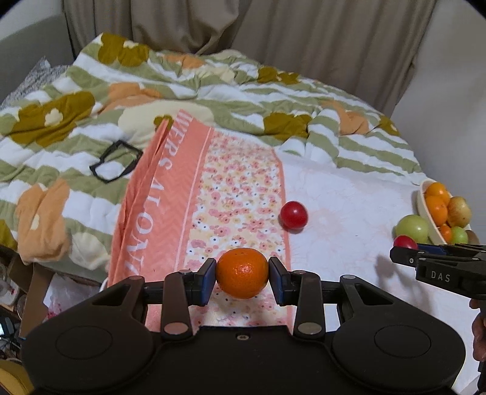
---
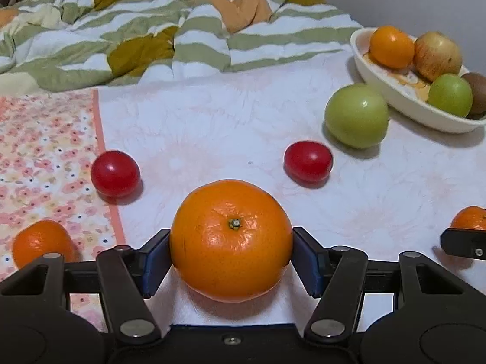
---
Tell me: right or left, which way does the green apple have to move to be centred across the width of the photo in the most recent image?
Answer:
left
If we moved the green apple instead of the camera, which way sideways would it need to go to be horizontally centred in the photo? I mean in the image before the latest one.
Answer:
left
